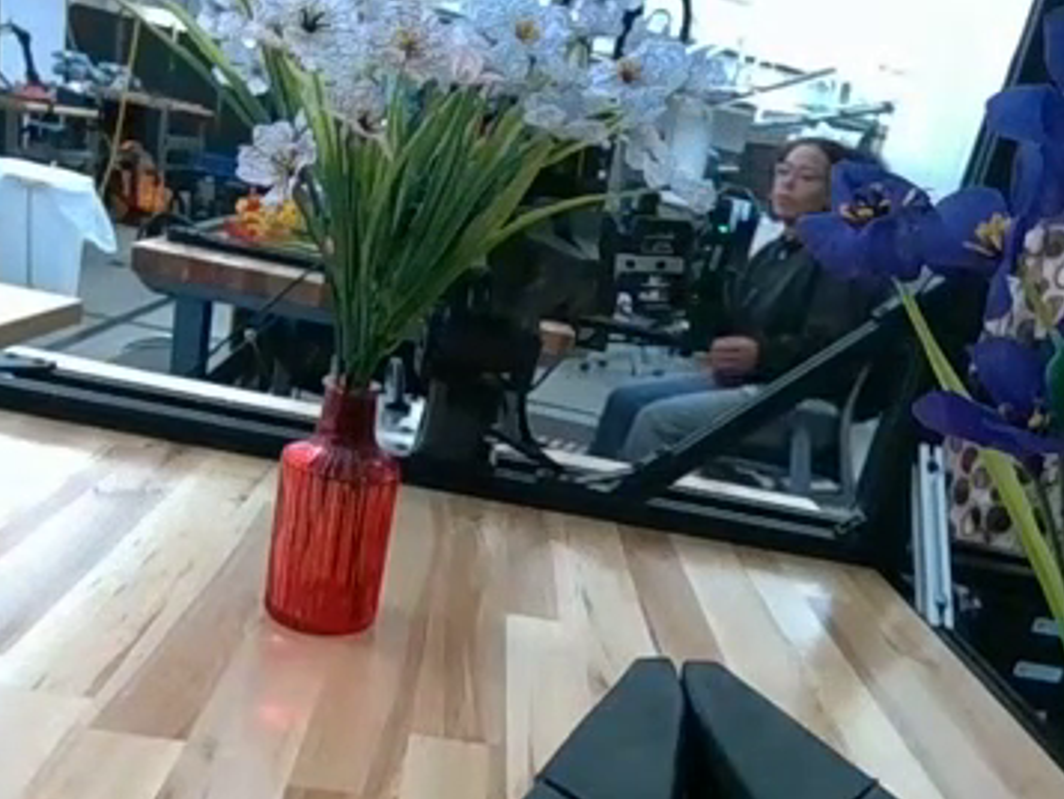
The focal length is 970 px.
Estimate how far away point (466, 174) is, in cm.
42.5
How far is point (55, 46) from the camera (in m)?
4.639
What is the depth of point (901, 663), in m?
0.627
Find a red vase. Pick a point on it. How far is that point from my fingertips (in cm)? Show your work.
Where the fingertips would meet: pixel (688, 710), depth: about 11.0 cm
Red vase: pixel (332, 520), depth: about 48.1 cm
Forward = object depth - fingertip depth = 48.1 - 11.0 = 37.1 cm
Right of the fingertips: about -14.3 cm
Down from the fingertips: about -3.0 cm
Total distance = sqrt(forward^2 + right^2 + down^2) = sqrt(37.1^2 + (-14.3)^2 + (-3.0)^2) = 39.9 cm
